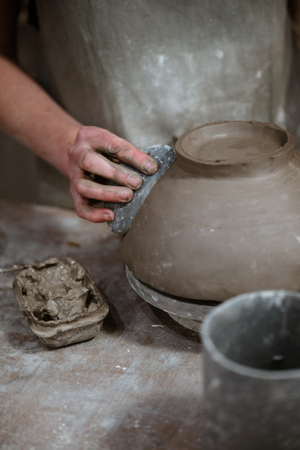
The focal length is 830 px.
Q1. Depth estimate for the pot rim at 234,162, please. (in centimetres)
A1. 83.6 cm

